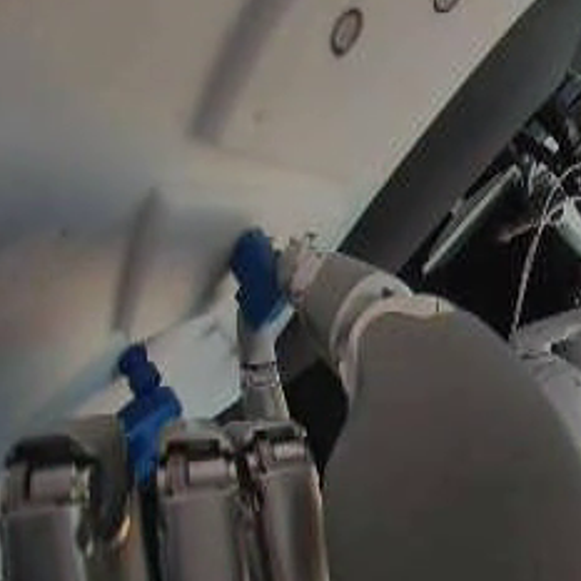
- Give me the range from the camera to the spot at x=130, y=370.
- ~5.3 inches
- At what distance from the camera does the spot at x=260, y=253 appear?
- ~5.1 inches
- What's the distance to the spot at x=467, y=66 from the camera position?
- ~6.5 inches
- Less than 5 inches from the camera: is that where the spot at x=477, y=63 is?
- no
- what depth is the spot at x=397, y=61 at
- ~4.8 inches
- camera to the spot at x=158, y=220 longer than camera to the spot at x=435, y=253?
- no
